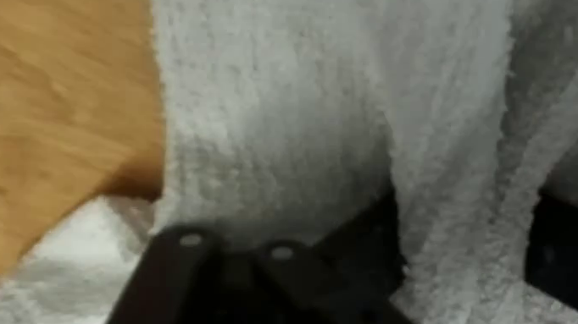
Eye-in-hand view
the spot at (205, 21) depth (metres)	0.133
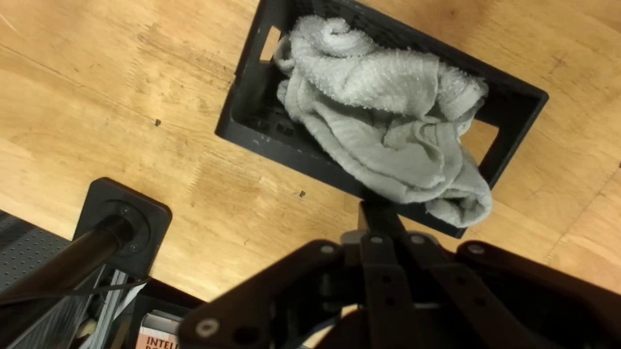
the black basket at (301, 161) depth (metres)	0.176
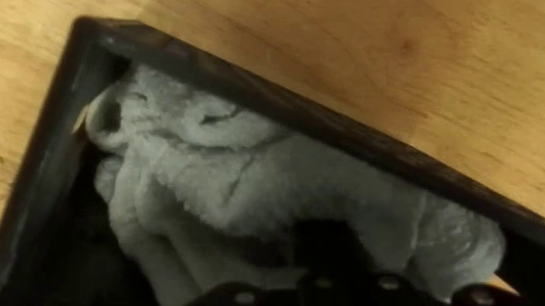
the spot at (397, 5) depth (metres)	0.250
